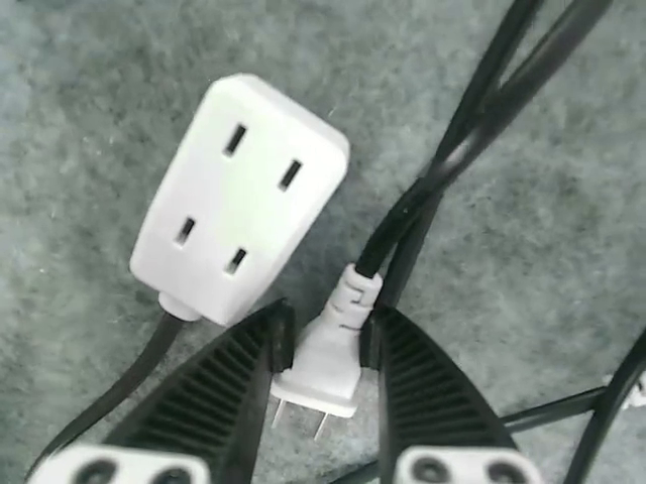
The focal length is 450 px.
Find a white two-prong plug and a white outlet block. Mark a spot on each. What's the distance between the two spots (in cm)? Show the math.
White two-prong plug: pixel (320, 365), depth ≈ 11.3 cm
White outlet block: pixel (238, 197), depth ≈ 8.8 cm
Difference in the image plane ≈ 4.2 cm
Depth difference = 11.3 - 8.8 = 2.5 cm
Straight-line distance = sqrt(difference in the image plane^2 + depth difference^2) = sqrt(4.2^2 + 2.5^2) = 4.9 cm
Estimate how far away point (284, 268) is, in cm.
11.6
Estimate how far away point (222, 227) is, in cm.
9.1
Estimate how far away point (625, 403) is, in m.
0.116
